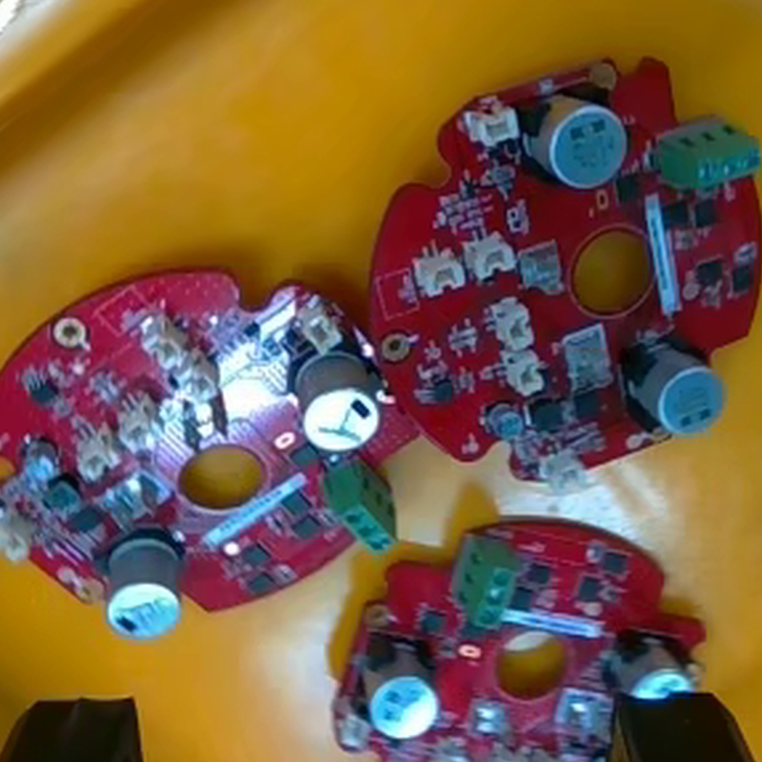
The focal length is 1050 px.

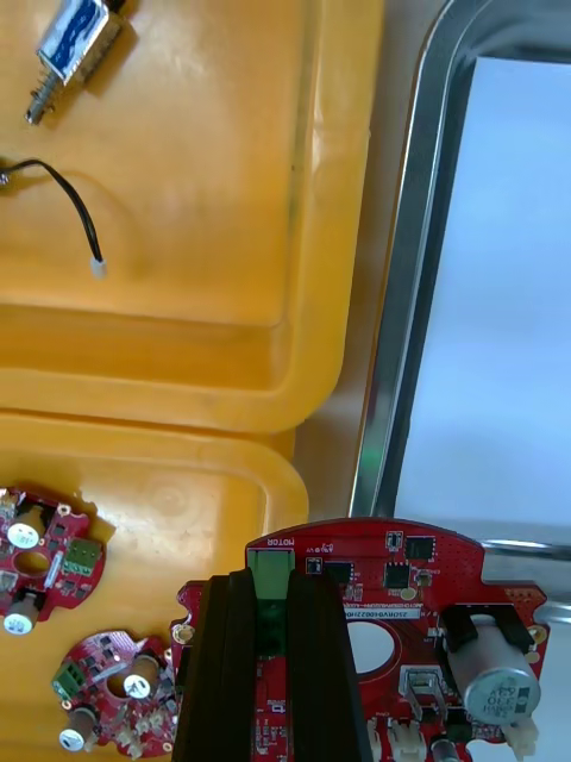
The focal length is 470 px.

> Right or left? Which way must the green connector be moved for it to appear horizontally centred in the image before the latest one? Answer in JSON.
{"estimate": "left"}
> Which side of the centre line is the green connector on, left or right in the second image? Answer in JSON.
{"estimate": "left"}
